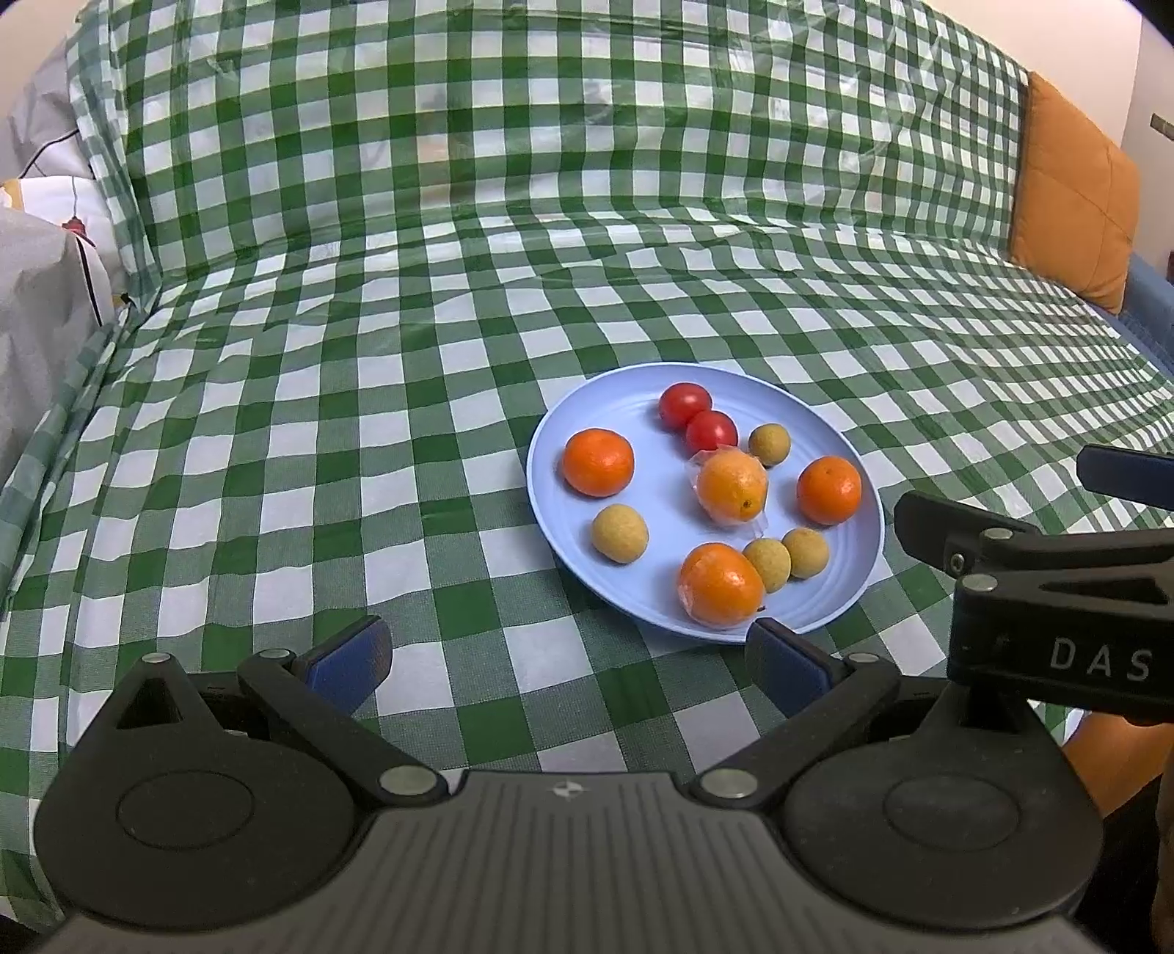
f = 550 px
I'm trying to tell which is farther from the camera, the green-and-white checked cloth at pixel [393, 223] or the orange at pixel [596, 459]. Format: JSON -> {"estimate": "green-and-white checked cloth"}
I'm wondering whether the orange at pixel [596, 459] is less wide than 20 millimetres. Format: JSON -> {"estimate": false}
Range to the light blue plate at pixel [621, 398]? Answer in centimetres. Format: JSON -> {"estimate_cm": 34.4}
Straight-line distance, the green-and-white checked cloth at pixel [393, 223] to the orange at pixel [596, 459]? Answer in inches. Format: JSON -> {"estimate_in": 16.4}
